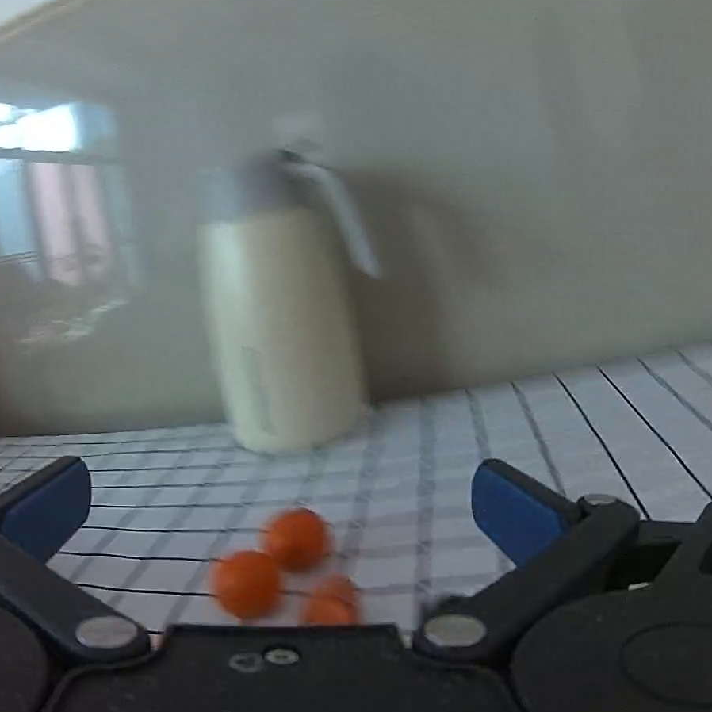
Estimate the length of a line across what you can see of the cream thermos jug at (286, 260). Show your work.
Real size: about 26.3 cm
Endpoints: (267, 154), (320, 443)
Apparent size = sqrt((320 - 267)^2 + (443 - 154)^2) = 294 px
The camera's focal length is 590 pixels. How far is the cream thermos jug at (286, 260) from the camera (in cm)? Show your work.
Distance from the camera = focal length * real size / apparent size = 590 * 26.3 / 294 = 52.8 cm
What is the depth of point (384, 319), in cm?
63.3
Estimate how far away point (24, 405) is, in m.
0.774
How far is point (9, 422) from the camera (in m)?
0.786
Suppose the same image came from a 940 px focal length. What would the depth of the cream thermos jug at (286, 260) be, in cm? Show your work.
Distance from the camera = focal length * real size / apparent size = 940 * 26.3 / 294 = 84.1 cm
